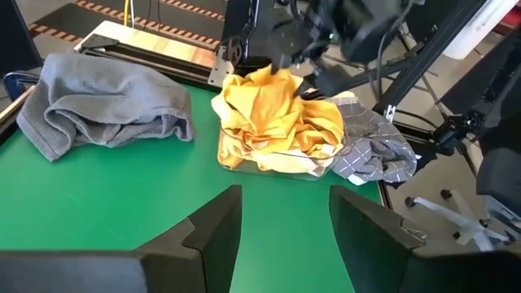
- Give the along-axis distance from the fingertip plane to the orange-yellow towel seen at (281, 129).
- 34 centimetres
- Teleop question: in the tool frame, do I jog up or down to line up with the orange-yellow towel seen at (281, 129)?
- Down
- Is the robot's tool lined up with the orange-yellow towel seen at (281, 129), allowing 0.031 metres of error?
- No
